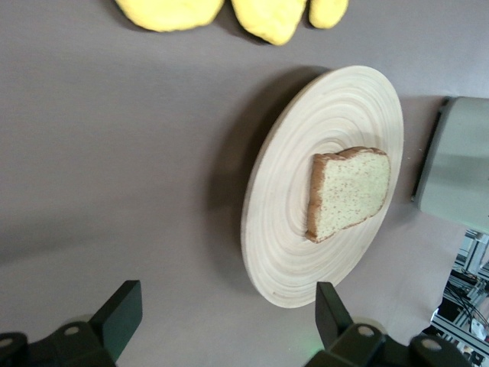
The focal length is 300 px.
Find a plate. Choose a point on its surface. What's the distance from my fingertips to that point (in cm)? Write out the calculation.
Where the fingertips would meet: at (228, 298), depth ≈ 16.4 cm
Plate: at (347, 108), depth ≈ 33.8 cm
Ahead = object depth − fingertip depth = 33.8 − 16.4 = 17.4 cm
Right of the fingertips ≈ 12.5 cm
Down from the fingertips ≈ -15.1 cm
Straight-line distance = √(ahead² + right² + down²) = √(17.4² + 12.5² + (-15.1)²) = 26.2 cm
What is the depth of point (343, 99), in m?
0.32
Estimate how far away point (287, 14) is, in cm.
24.6
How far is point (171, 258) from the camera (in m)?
0.28
